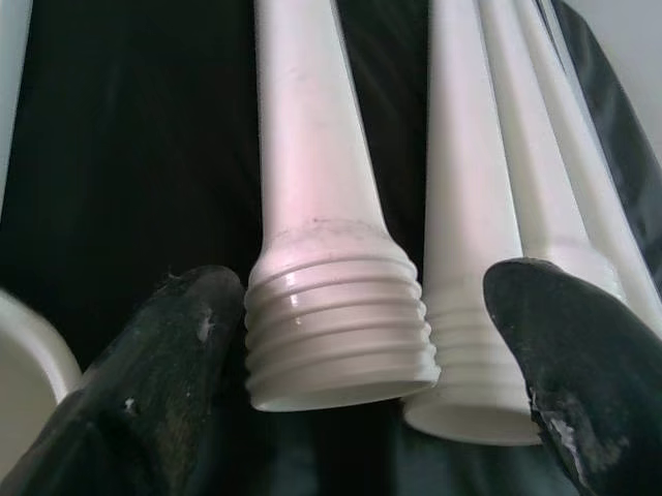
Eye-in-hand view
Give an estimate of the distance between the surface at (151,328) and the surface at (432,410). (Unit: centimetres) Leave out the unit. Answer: 9.0
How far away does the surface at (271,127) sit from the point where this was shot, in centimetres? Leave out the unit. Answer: 13.7
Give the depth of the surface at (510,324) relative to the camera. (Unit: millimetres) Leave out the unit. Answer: 88
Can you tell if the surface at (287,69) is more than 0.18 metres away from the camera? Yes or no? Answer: No.
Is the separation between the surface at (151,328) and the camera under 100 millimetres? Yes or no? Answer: Yes.
